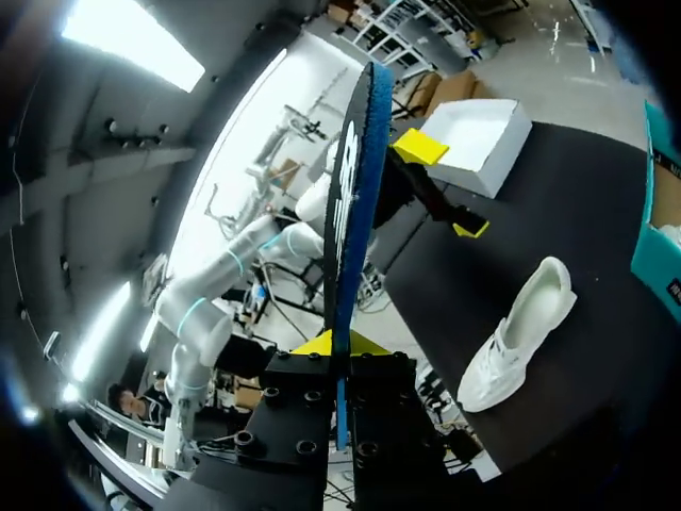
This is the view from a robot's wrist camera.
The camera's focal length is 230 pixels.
(1) Tell me: the surface at column 376, row 92 or the surface at column 495, row 413, which is nearer the camera?
Solution: The surface at column 376, row 92
(2) From the camera, how far is the surface at column 468, row 312?
Solution: 41.3 cm
(3) Estimate, in the real 3D scene, the distance from the surface at column 495, row 413 to the surface at column 313, row 181.
Solution: 236.5 cm
(4) please estimate depth for the surface at column 263, row 145
Solution: 138.2 cm
(5) Find the distance between the surface at column 490, row 231 and the camera.
Solution: 44.3 cm
(6) Need to know the nearer one: the surface at column 313, row 181 or the surface at column 300, row 181.
Solution: The surface at column 313, row 181
